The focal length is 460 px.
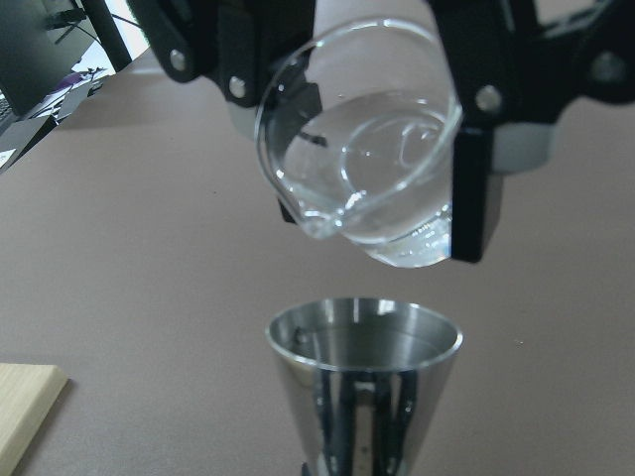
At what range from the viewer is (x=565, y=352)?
0.924 feet

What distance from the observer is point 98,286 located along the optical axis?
413mm

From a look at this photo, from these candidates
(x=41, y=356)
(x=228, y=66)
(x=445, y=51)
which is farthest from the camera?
(x=41, y=356)

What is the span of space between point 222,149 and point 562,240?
1.281 ft

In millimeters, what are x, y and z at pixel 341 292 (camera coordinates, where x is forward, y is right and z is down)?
(354, 18, 39)

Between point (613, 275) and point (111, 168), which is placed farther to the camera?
point (111, 168)

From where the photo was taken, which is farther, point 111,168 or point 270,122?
point 111,168

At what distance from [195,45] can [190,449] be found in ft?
0.814

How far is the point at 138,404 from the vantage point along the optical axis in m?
0.311

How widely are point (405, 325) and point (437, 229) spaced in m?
0.025

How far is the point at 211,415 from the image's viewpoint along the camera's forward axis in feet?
0.966

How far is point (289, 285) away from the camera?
370 mm

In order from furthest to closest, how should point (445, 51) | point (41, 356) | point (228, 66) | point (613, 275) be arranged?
1. point (41, 356)
2. point (613, 275)
3. point (228, 66)
4. point (445, 51)

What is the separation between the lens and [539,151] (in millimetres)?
86

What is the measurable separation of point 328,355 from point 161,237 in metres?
0.374

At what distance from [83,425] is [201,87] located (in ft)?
1.889

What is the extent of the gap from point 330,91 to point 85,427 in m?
0.296

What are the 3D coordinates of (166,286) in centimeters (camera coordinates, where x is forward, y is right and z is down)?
(39.7, -13.1, 3.9)

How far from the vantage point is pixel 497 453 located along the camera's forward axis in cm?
24.5

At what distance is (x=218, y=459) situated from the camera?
0.890 feet

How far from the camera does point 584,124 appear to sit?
1.521ft

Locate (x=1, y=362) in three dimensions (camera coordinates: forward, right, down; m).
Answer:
(0.364, -0.251, 0.097)

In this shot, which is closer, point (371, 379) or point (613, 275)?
point (371, 379)
